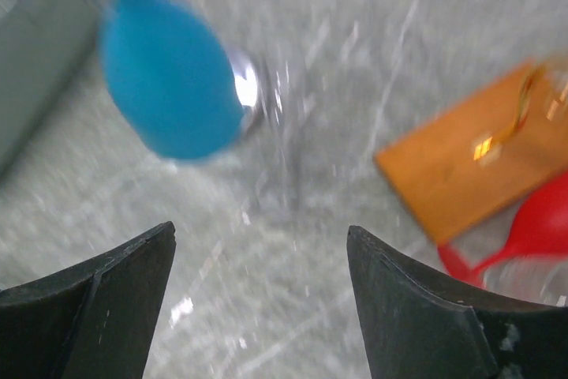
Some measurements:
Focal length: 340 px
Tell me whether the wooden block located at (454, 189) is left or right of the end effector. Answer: right
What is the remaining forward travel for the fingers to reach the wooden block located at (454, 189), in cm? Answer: approx. 15.8 centimetres
